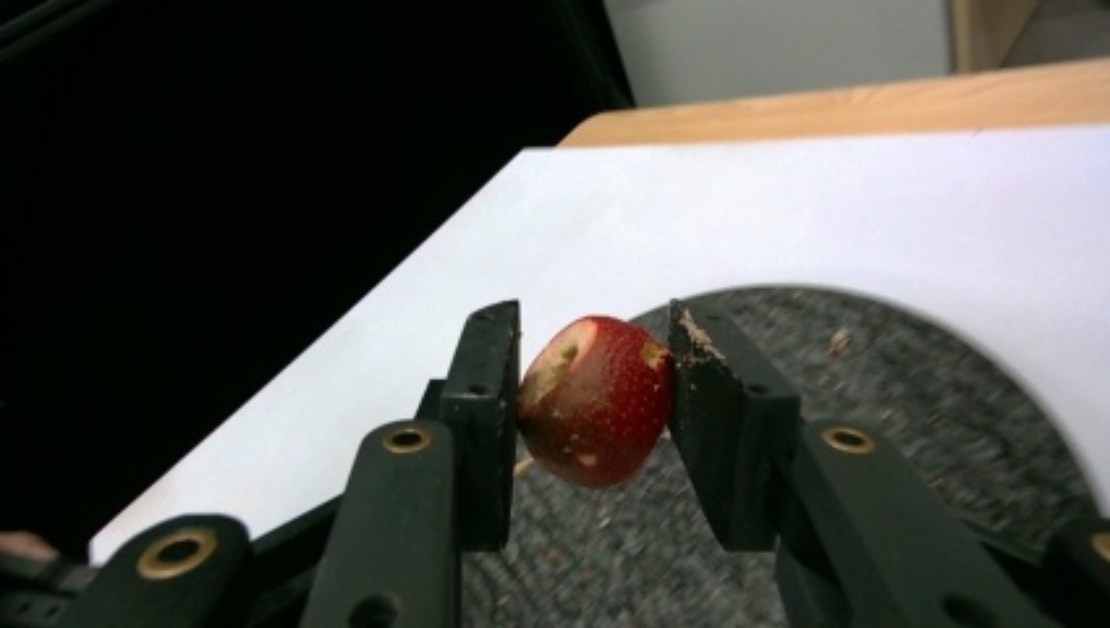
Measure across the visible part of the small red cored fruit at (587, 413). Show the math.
Physical size ≈ 2.6 cm
Edges: (558, 474), (631, 326)
Size in pixels = √((631 - 558)² + (474 - 326)²) = 165 px
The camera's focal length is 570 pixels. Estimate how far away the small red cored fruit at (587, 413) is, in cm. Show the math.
Distance from the camera = focal length × physical size / size in pixels = 570 × 2.6 / 165 = 9.0 cm
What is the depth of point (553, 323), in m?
0.358
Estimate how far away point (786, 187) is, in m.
0.338
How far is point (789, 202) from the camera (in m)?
0.327
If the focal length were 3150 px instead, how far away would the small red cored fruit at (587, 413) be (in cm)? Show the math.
Distance from the camera = focal length × physical size / size in pixels = 3150 × 2.6 / 165 = 49.6 cm
